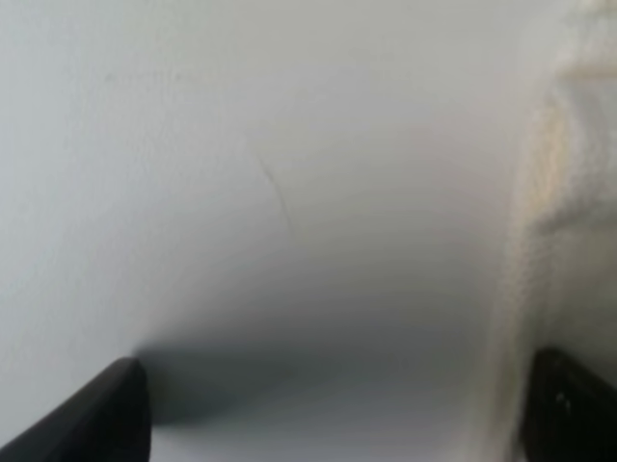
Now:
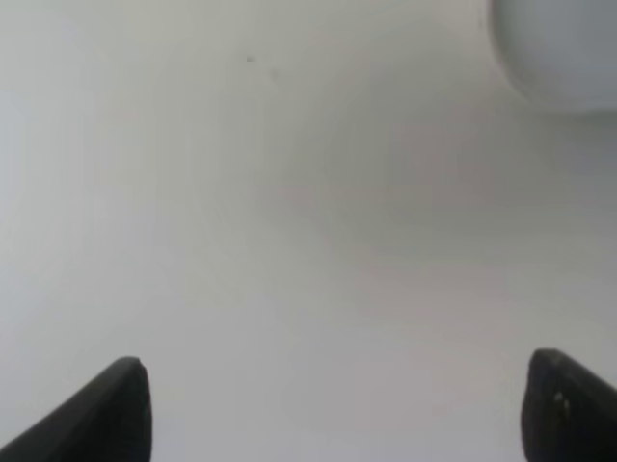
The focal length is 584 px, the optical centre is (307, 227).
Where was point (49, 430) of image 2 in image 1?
on the gripper
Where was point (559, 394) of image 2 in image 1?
on the gripper
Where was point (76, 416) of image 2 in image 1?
on the gripper
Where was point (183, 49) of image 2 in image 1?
out of view
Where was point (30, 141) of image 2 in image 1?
out of view
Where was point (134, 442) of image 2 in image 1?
on the gripper
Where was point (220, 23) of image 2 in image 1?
out of view
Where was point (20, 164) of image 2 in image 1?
out of view
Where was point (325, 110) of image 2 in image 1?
out of view
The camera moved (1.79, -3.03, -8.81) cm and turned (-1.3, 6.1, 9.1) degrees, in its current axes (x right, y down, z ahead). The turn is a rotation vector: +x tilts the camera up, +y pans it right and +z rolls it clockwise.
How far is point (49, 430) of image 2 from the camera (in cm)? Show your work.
Match in image 1: it moves with the camera, so can't triangulate
Estimated depth ≈ 8.1 cm
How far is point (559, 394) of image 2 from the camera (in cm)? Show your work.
Match in image 1: it moves with the camera, so can't triangulate
Estimated depth ≈ 9.4 cm
